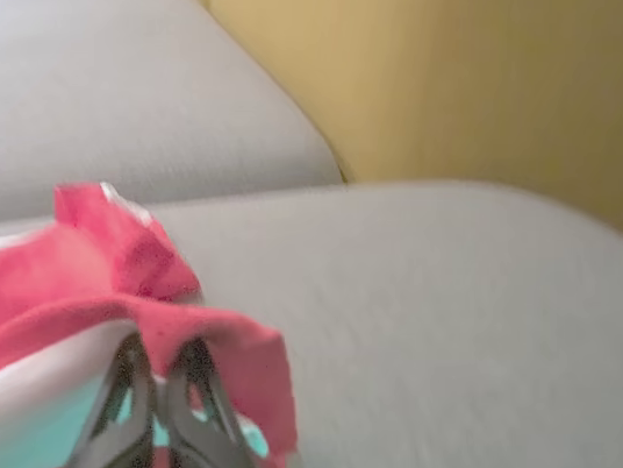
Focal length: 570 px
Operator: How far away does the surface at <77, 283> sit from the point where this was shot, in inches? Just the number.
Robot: 10.2
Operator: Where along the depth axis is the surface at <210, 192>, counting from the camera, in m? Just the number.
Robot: 0.556
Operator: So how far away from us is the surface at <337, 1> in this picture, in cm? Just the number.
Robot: 66.4
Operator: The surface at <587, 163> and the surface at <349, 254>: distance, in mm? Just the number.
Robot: 360
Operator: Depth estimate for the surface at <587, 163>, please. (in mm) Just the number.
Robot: 621
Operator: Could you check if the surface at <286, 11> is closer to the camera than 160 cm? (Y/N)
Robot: Y
